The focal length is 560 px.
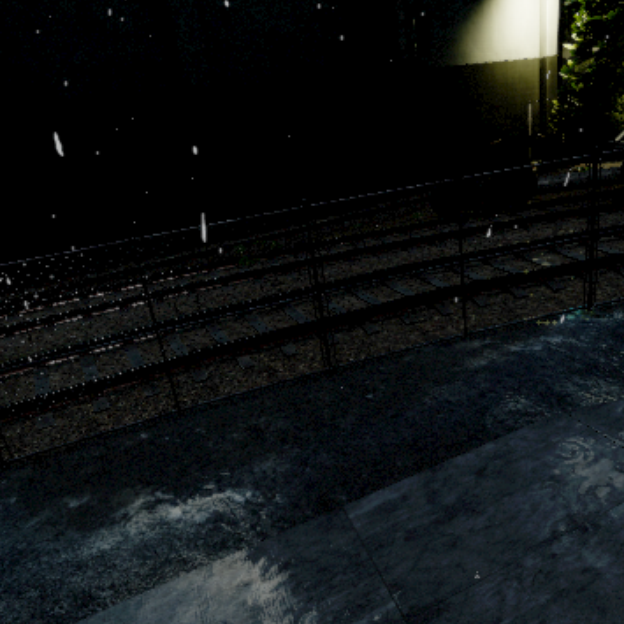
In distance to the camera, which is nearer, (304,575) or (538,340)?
(304,575)

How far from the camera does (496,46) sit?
2891 centimetres

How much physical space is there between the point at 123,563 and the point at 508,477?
3114 millimetres

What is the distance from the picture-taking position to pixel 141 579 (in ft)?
13.5

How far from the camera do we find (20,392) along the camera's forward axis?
26.6ft

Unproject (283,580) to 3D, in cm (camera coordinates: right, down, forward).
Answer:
(-19, 180, 353)

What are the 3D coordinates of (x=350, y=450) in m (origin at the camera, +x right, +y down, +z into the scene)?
(0.38, 1.39, 5.37)

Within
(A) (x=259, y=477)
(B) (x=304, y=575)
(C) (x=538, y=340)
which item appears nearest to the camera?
(B) (x=304, y=575)

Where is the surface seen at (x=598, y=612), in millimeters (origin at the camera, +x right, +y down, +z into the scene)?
(1597, 1685, 2886)

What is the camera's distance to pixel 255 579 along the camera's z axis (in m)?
3.59

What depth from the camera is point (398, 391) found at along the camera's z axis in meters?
6.48

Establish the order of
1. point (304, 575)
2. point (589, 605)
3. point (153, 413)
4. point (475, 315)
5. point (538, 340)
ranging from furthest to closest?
point (475, 315), point (538, 340), point (153, 413), point (304, 575), point (589, 605)

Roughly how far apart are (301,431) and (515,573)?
2.99 metres

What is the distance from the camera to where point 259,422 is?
20.6 feet

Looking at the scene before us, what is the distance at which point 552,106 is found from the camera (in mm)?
29400

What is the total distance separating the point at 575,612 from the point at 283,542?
1.96 metres

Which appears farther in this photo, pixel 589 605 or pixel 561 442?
pixel 561 442

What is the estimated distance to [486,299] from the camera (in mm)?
8796

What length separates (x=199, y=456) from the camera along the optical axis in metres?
5.73

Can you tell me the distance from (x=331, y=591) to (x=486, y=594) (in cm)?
95

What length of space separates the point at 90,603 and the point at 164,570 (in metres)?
0.56

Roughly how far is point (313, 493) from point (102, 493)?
2094mm

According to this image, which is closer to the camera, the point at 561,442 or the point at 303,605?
the point at 303,605
